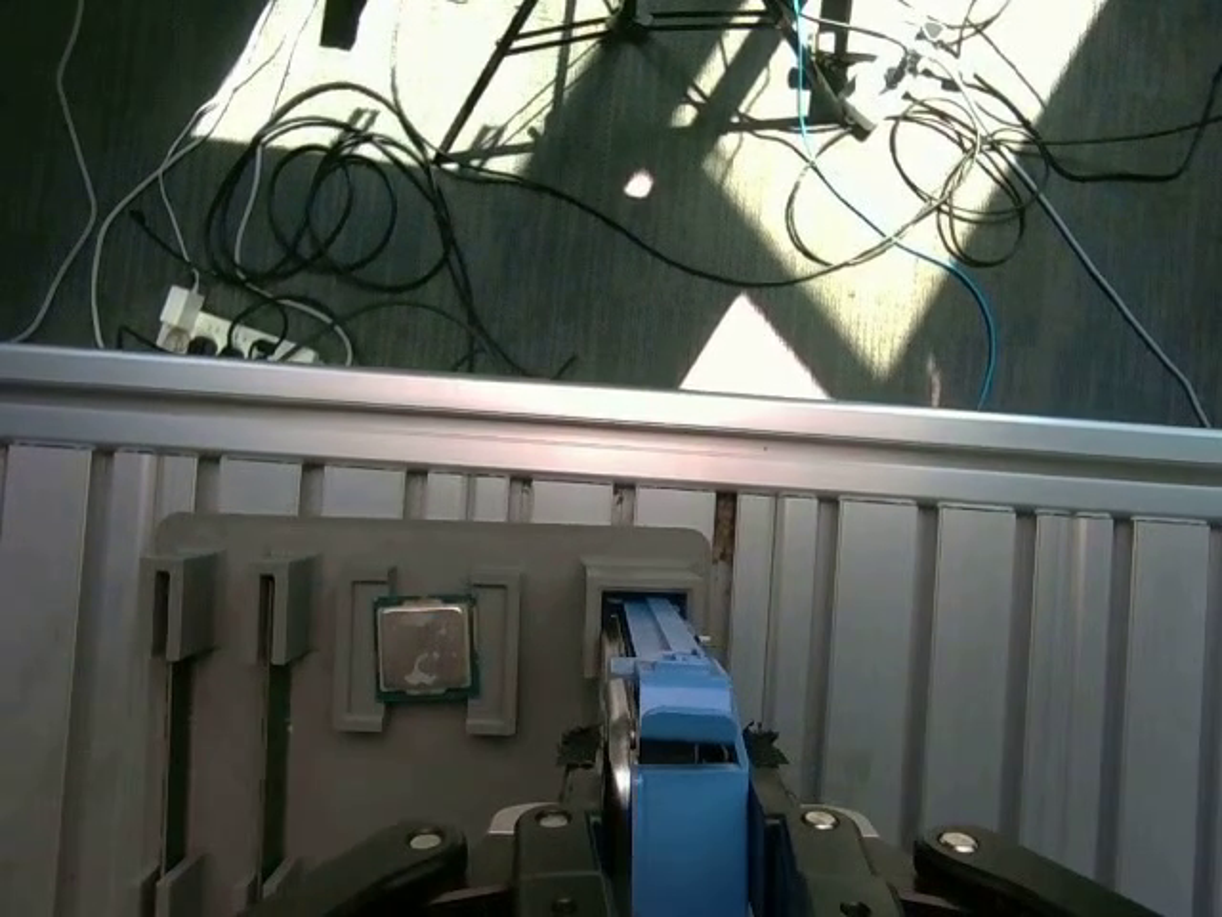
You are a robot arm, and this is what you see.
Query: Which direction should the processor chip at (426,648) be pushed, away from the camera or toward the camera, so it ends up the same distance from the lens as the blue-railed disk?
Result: toward the camera
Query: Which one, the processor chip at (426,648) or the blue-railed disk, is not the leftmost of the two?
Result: the blue-railed disk
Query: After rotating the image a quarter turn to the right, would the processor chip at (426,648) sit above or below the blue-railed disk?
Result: above
